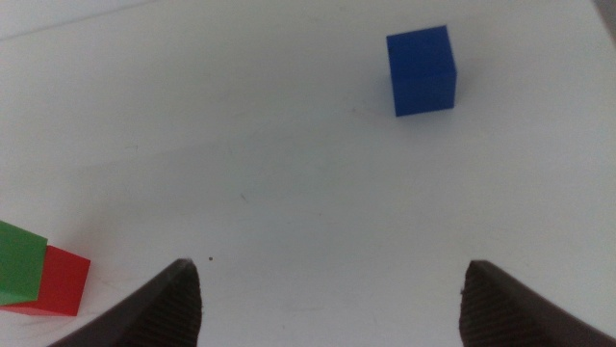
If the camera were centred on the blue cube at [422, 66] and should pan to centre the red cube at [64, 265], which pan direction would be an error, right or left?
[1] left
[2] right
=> 2
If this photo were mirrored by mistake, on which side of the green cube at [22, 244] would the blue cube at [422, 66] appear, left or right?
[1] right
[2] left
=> 2
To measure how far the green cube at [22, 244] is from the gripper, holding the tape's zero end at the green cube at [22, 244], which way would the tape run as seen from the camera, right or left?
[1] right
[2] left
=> 1
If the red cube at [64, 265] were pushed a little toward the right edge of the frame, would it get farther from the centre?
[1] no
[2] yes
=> 1
